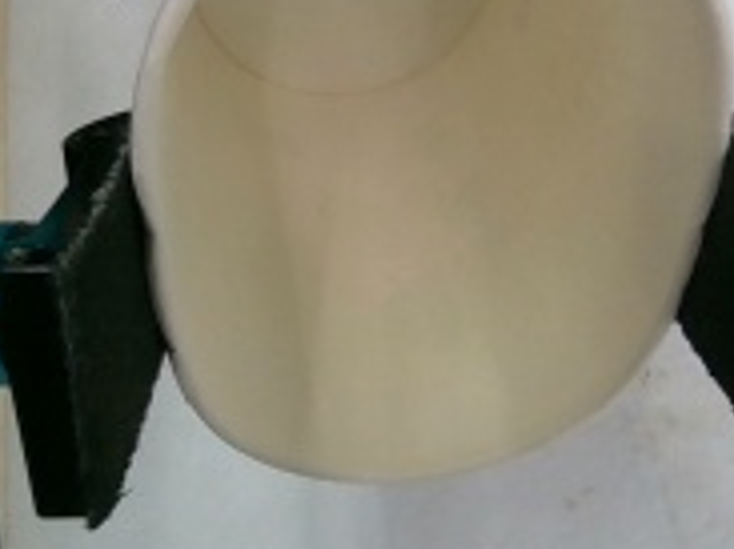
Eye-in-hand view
Query: Please report the distance between the lens and the surface at (94, 370). Tell me briefly.
Result: 8.0 cm from the camera.
Query: Does the surface at (294, 230) appear deeper in the image than the surface at (703, 210)? Write 1 for yes and 0 for no.
Result: 1
Query: Based on this photo, what's the distance between the surface at (703, 210) and the surface at (595, 162)? Tell me briefly.
Result: roughly 1.8 cm
Query: The surface at (595, 162) is how far from the camera? Answer in a sentence.
Result: The depth is 11.3 cm.
